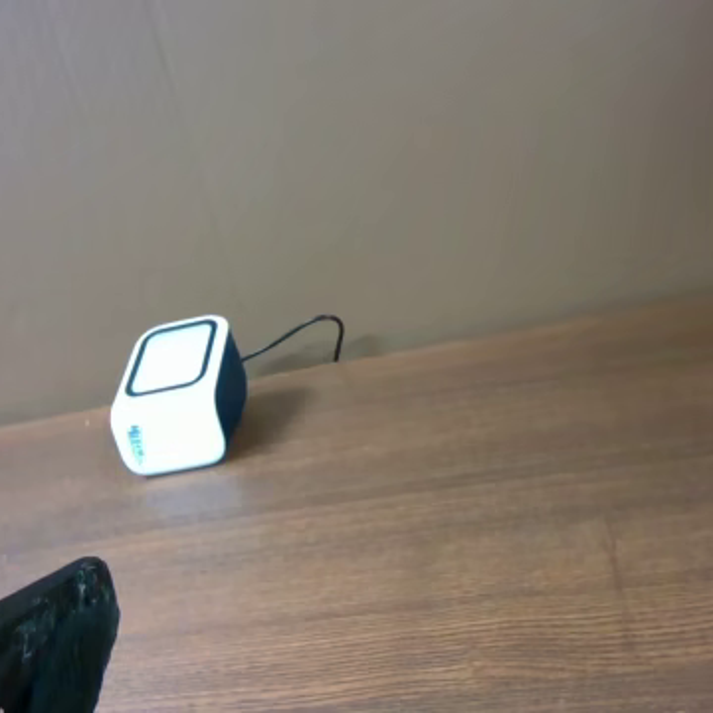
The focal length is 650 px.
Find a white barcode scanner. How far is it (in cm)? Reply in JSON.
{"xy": [183, 389], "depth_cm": 50.9}
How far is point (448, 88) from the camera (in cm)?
55.4
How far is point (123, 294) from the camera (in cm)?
64.9
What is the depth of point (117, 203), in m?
0.609
